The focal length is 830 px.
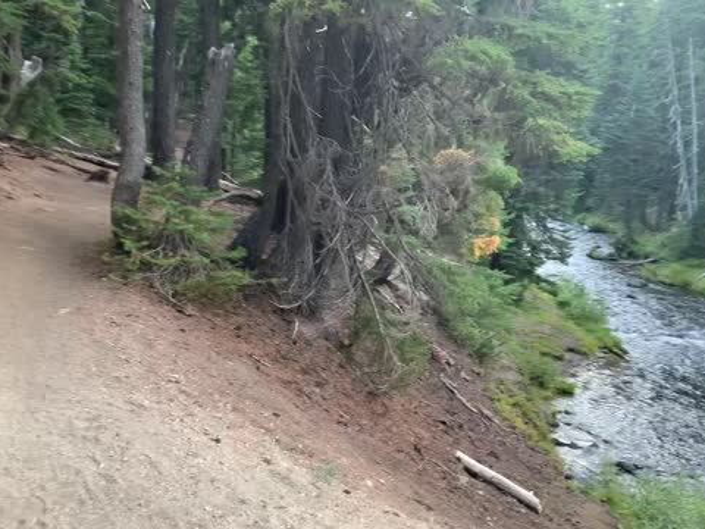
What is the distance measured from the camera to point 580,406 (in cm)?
1831

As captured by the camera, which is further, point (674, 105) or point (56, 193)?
point (674, 105)

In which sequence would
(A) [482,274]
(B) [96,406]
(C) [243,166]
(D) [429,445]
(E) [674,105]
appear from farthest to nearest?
(E) [674,105] → (C) [243,166] → (A) [482,274] → (D) [429,445] → (B) [96,406]

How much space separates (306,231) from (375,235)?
1029mm

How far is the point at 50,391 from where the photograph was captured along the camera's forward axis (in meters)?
7.25

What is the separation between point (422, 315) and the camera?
1304 cm

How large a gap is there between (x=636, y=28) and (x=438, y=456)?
5514cm

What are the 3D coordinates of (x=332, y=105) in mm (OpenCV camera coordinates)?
(-281, -2255, 11812)

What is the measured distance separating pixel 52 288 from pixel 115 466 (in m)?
4.37

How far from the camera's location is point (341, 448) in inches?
350

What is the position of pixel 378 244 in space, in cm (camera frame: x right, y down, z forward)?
(36, -28, 1185)

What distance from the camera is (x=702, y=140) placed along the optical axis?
50631 millimetres

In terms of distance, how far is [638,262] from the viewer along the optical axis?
1736 inches

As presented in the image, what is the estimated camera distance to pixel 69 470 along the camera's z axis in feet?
19.8

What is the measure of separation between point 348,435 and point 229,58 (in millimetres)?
5985

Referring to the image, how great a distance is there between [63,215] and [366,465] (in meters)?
8.20

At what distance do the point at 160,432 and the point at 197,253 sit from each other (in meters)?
4.18

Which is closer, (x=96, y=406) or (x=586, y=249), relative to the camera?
(x=96, y=406)

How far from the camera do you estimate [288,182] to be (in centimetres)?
1172

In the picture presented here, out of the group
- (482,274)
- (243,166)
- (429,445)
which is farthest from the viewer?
(243,166)

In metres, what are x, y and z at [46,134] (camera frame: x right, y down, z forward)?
(-7.24, -3.07, 19.72)

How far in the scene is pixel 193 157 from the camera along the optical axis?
12.3 meters

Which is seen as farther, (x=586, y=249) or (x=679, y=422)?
(x=586, y=249)
